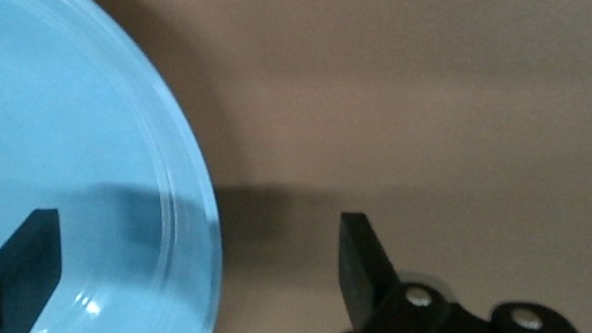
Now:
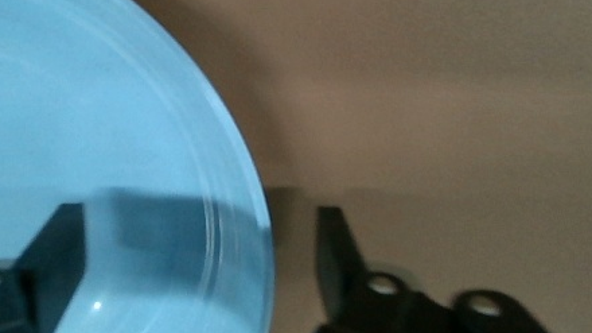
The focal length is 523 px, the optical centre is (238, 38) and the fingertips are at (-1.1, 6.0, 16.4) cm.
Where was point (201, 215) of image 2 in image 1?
[158, 206]
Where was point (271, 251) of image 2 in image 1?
[219, 242]
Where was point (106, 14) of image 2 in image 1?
[63, 7]
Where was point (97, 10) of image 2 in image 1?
[54, 3]
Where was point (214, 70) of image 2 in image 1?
[170, 66]
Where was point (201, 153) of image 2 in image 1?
[156, 147]
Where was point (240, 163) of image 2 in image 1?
[190, 158]
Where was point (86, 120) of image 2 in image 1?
[48, 112]
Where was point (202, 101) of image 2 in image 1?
[155, 97]
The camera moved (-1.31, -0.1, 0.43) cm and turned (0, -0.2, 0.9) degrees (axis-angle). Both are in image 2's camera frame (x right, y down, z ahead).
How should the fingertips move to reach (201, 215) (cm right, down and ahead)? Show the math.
Match in image 1: (158, 206)
Lens distortion: small
Corrected for the turn = (158, 206) rotated by (0, 0.2, -0.9) degrees = (163, 207)
Disparity in x = 163 − 201 = -38 px
Pixels from centre = 163 − 238 = -75 px
Depth = (focal length × move right − pixels from centre × move ahead) / disparity = (523 × (-1.31) − (-75) × 0.43) / (-38) = (-685.13 − (-32.25)) / (-38) = -652.88 / (-38) = 17.2 cm
Right of the camera = (x − centre x) × depth / focal length = (201 − 238) × 17.2 / 523 = -1.2 cm
Down from the camera = (y − centre y) × depth / focal length = (215 − 38) × 17.2 / 523 = 5.8 cm
From the fingertips = (right, down, depth) − fingertips = (-1.2, 5.8, 17.2) − (-1.1, 6.0, 16.4) = (-0.1, -0.2, 0.8) cm
Would closing now pinch that exact spot? maybe
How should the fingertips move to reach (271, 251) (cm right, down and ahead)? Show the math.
Match in image 1: (219, 242)
Lens distortion: small
Corrected for the turn = (219, 242) rotated by (0, 0.2, -0.9) degrees = (224, 242)
Disparity in x = 224 − 271 = -47 px
Pixels from centre = 224 − 238 = -14 px
Depth = (focal length × move right − pixels from centre × move ahead) / disparity = (523 × (-1.31) − (-14) × 0.43) / (-47) = (-685.13 − (-6.02)) / (-47) = -679.11 / (-47) = 14.4 cm
Right of the camera = (x − centre x) × depth / focal length = (271 − 238) × 14.4 / 523 = 0.9 cm
Down from the camera = (y − centre y) × depth / focal length = (251 − 38) × 14.4 / 523 = 5.9 cm
From the fingertips = (right, down, depth) − fingertips = (0.9, 5.9, 14.4) − (-1.1, 6.0, 16.4) = (2.0, -0.1, -2.0) cm
Would closing now pinch that exact spot? yes
